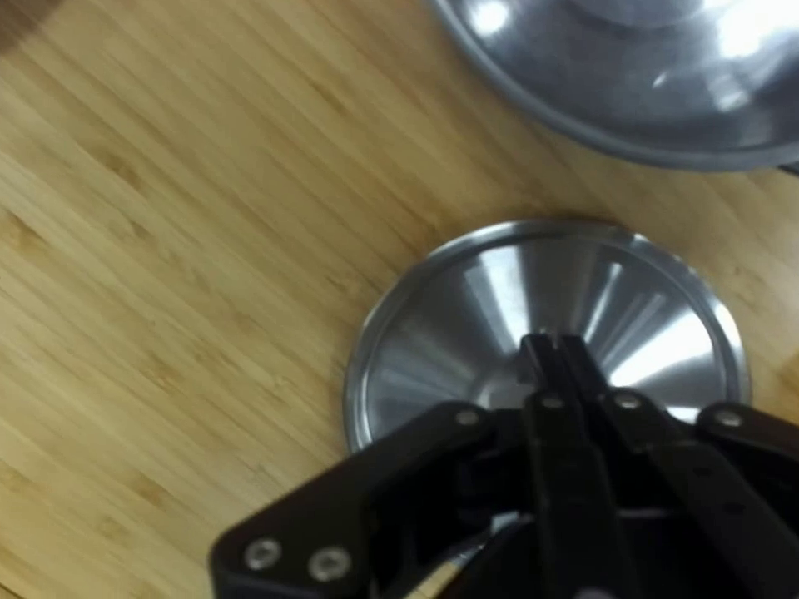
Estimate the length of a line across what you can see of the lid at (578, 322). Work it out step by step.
Actual span ≈ 10.6 cm
Endpoints: (356, 343), (726, 309)
Apparent span = √((726 − 356)² + (343 − 309)²) = 372 px
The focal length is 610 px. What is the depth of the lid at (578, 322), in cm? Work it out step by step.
Distance = focal length × actual span ÷ apparent span = 610 × 10.6 ÷ 372 = 17.4 cm
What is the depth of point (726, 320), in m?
0.172
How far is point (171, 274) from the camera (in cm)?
18.2
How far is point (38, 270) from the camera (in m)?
0.184
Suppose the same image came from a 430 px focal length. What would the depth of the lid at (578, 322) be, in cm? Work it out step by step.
Distance = focal length × actual span ÷ apparent span = 430 × 10.6 ÷ 372 = 12.3 cm
